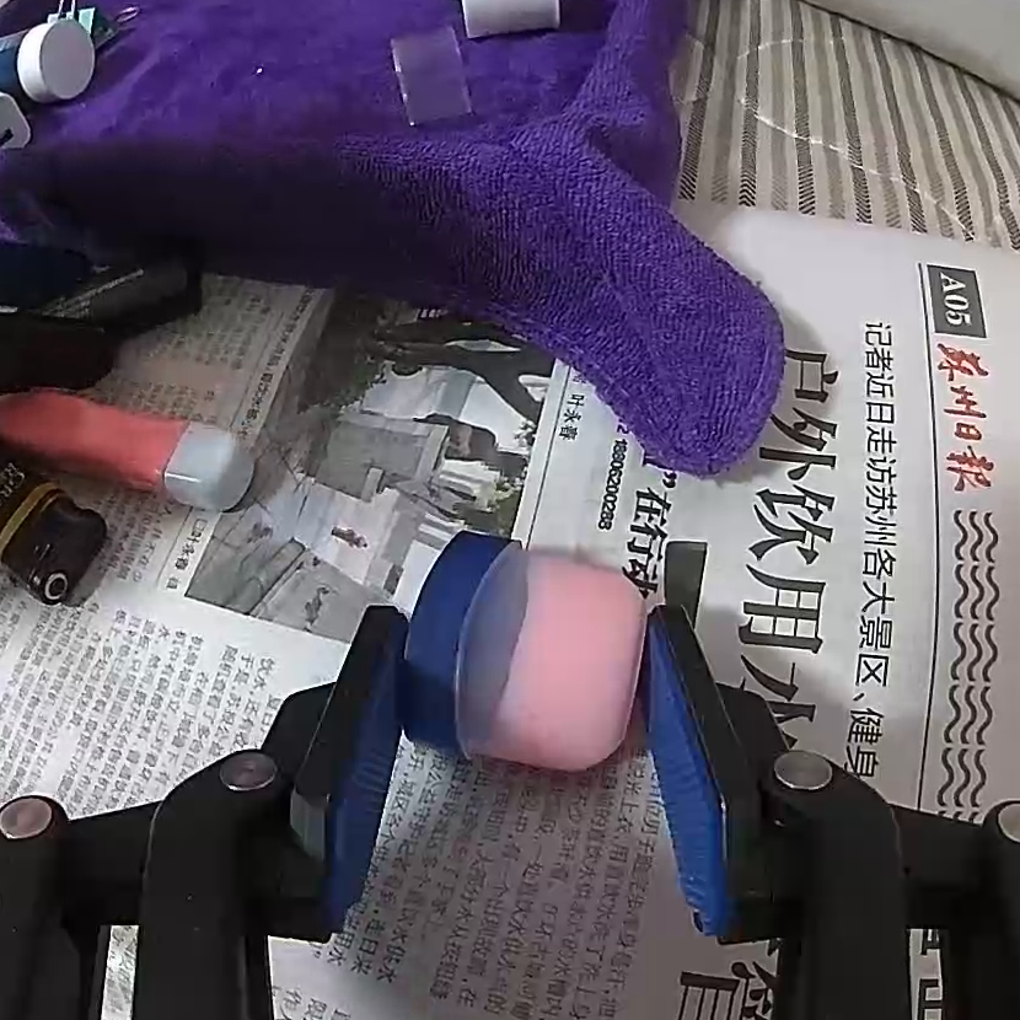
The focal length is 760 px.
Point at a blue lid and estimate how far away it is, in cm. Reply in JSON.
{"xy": [444, 600], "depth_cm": 11.0}
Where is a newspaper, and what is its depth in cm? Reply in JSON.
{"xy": [519, 1016], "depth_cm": 9.0}
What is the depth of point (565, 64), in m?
0.217
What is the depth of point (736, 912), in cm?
6.3
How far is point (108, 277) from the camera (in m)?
0.176
